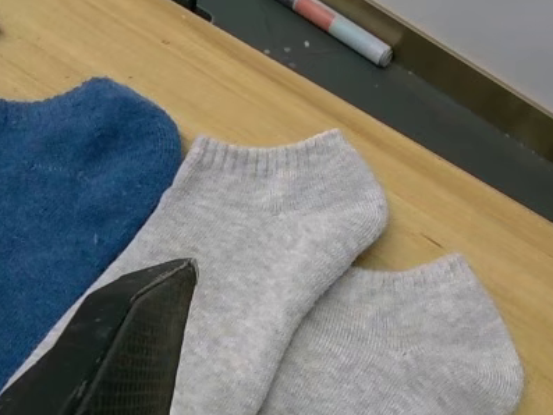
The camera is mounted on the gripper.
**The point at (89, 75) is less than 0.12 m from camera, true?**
No

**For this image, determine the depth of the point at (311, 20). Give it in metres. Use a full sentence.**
In camera coordinates, the point at (311, 20) has a depth of 1.178 m.

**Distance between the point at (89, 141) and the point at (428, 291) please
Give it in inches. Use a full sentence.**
Taking depth into account, the point at (89, 141) and the point at (428, 291) are 6.1 in apart.

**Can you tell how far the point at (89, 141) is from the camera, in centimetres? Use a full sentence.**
The point at (89, 141) lies at roughly 23.9 cm from the camera.

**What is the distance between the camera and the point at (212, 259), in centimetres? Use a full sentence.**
In camera coordinates, the point at (212, 259) has a depth of 21.9 cm.

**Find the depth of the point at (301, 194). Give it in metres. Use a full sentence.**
The point at (301, 194) lies at roughly 0.237 m from the camera.

